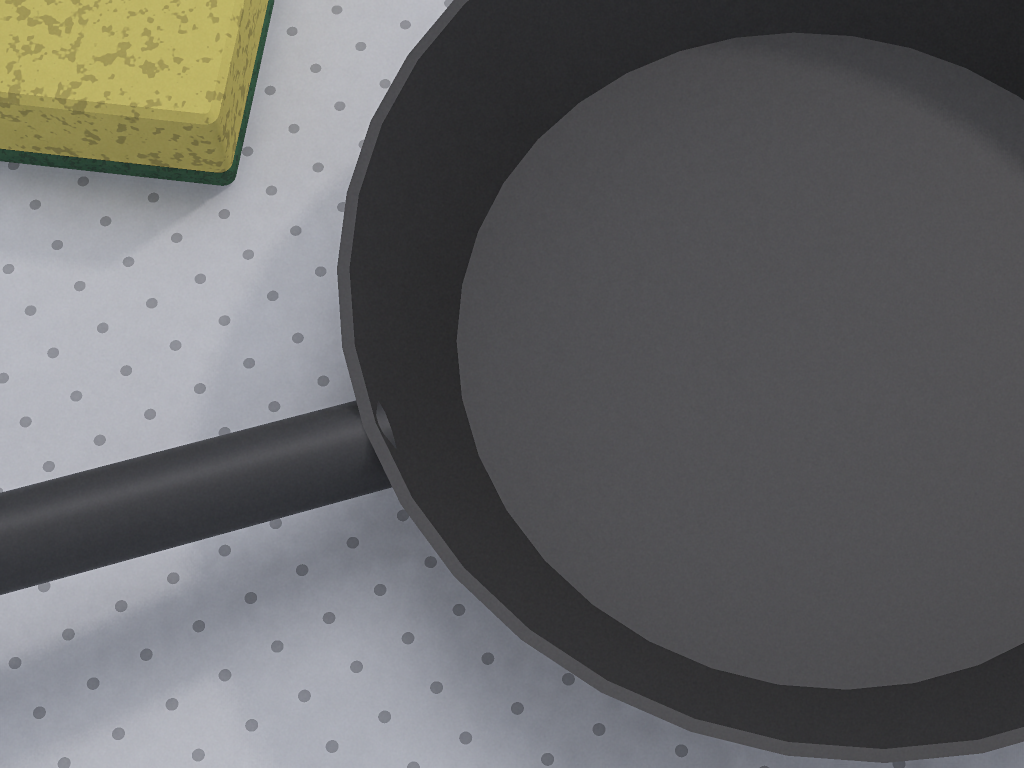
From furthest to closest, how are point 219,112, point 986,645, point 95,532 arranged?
point 219,112 > point 986,645 > point 95,532

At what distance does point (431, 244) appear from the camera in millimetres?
494

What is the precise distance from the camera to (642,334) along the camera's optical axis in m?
0.499

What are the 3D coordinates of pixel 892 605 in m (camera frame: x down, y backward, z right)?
(0.054, -0.469, 0.092)

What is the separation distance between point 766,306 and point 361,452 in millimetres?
121

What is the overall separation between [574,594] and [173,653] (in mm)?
98

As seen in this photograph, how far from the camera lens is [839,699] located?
0.451 metres

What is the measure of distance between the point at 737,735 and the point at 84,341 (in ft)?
0.664

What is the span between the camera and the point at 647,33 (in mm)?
527

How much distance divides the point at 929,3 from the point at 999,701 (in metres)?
0.197

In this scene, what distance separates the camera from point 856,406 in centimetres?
49.0

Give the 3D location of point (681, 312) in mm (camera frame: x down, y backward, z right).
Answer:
(-19, -501, 44)

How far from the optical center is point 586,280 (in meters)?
0.505

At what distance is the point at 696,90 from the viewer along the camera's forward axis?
529 mm

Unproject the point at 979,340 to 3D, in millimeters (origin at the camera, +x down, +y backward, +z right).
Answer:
(-11, -497, 120)

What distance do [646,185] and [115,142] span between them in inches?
5.53

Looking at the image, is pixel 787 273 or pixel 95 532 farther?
pixel 787 273

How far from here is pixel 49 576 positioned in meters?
0.427

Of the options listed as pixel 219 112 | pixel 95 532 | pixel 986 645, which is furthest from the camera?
pixel 219 112

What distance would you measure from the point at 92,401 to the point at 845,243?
0.656 feet

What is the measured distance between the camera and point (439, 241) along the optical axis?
1.631ft
